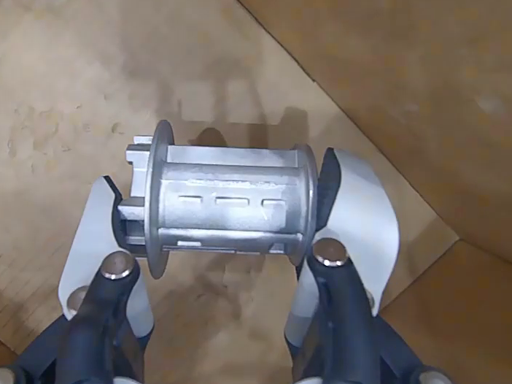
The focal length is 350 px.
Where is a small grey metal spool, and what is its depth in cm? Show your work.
Pixel: (194, 198)
Endpoints: (129, 194), (314, 221)
Size in pixels = sqrt((314 - 129)^2 + (221 - 194)^2) = 187 px
True size ≈ 5.6 cm
Depth = focal length * true size / size in pixels = 350 * 5.6 / 187 = 10.5 cm
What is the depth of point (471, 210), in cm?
14.7
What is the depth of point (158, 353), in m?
0.188
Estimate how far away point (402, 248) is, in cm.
18.6
